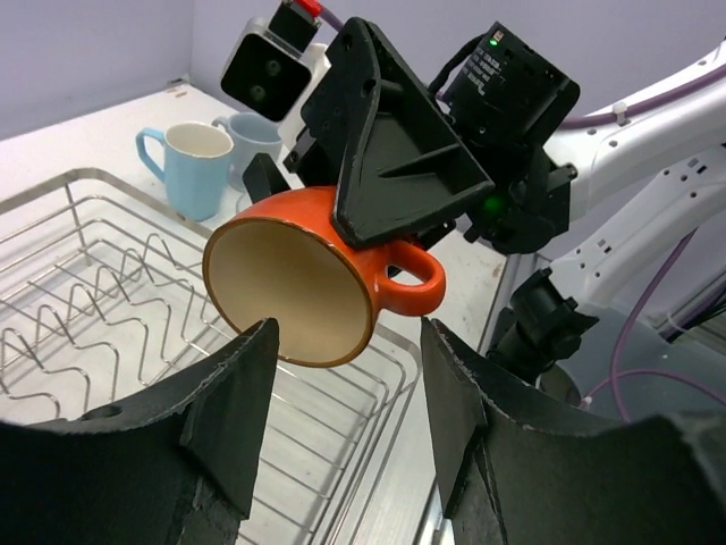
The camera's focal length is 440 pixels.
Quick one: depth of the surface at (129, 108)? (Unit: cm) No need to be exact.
about 74 cm
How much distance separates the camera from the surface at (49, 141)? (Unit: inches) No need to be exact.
about 25 in
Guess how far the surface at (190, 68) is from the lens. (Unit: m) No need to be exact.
about 0.91 m
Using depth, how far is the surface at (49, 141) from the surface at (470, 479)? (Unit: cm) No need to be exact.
about 75 cm
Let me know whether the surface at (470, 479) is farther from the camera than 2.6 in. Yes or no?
yes
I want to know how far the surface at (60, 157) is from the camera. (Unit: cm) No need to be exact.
about 61 cm
